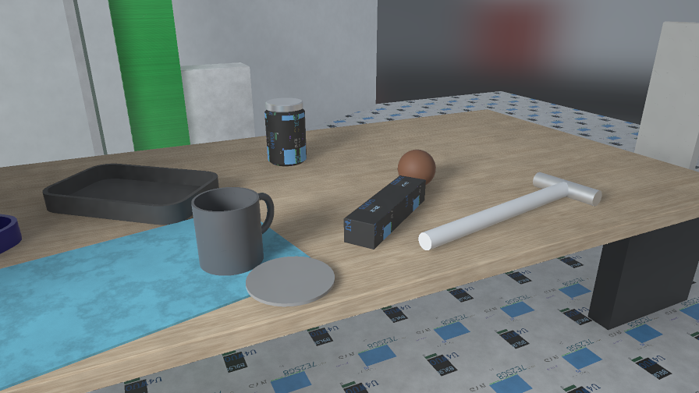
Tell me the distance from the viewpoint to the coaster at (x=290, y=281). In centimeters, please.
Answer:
58.0 centimeters
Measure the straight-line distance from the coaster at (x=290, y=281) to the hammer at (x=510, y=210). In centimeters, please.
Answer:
35.5 centimeters
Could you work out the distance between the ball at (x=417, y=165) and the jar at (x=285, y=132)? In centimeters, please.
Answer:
27.5 centimeters
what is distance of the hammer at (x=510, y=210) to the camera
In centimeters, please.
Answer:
73.6 centimeters
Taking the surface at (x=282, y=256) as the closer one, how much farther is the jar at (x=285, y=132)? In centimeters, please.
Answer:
31.2 centimeters
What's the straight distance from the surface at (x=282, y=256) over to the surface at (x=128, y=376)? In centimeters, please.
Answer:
22.9 centimeters
